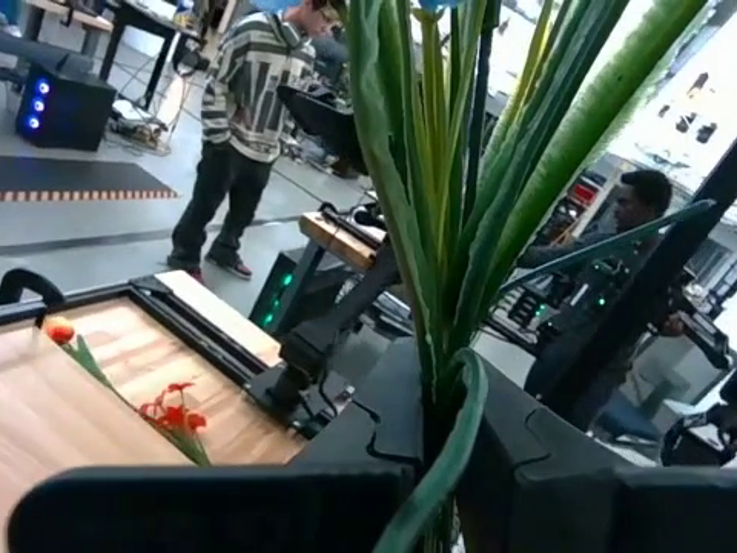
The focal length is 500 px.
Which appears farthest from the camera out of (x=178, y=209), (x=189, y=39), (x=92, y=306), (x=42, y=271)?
(x=189, y=39)

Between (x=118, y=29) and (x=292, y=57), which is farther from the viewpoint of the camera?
(x=118, y=29)

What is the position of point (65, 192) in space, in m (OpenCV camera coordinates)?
(-1.763, -0.487, 2.960)

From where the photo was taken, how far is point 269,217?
4085mm

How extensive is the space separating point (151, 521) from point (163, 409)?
0.792m

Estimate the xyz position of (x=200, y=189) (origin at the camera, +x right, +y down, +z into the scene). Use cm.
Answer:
(-82.6, -42.8, 249.0)

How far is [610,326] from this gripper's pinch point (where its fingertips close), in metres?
0.612

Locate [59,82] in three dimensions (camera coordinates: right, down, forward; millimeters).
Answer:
(-1931, -1215, 3180)

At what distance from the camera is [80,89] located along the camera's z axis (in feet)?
10.810

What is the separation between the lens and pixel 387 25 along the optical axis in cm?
8.2

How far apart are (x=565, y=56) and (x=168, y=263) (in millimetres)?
2941

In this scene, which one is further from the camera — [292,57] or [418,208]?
[292,57]

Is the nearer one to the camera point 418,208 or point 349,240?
point 418,208

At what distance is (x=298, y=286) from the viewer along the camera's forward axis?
2134 millimetres

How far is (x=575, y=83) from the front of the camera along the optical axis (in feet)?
0.266

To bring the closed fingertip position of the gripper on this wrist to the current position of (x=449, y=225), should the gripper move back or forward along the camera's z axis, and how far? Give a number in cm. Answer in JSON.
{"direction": "back", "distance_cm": 2.1}

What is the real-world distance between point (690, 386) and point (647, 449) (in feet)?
1.400

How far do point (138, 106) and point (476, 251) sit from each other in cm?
503.2

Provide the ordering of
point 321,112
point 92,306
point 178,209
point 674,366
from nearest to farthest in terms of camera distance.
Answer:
point 321,112 → point 92,306 → point 674,366 → point 178,209

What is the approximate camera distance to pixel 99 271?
2479 mm

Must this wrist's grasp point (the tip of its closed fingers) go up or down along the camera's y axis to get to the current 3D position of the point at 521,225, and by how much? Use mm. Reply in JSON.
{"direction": "up", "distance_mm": 29}

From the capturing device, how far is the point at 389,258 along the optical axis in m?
0.954

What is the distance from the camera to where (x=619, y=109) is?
0.081m

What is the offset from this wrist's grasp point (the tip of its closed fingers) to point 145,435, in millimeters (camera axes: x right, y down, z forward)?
(-247, 145, 414)

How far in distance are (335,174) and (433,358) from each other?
5.781 m

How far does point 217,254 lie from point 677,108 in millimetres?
3528

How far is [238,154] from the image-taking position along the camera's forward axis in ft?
7.723
